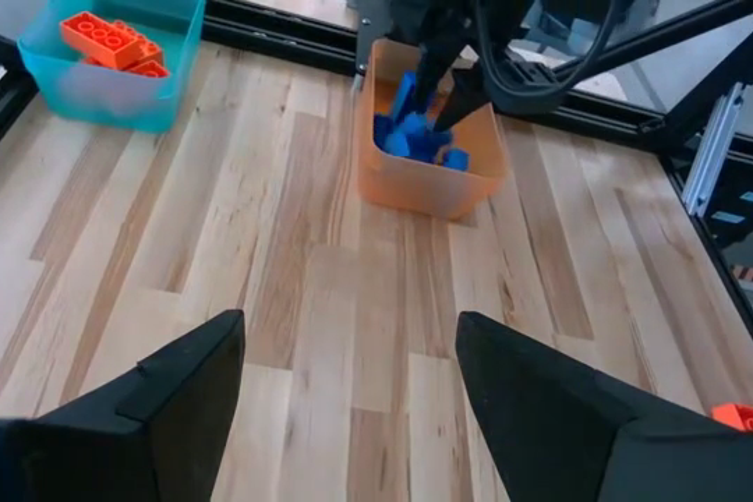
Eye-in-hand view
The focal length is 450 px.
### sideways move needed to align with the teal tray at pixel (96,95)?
Left 20.5cm

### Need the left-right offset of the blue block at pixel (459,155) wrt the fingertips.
Right 13.1cm

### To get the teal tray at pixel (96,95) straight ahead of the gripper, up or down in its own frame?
Up

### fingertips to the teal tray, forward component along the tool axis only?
Approx. 32.0cm

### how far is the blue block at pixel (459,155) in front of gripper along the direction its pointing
Approx. 36.6cm

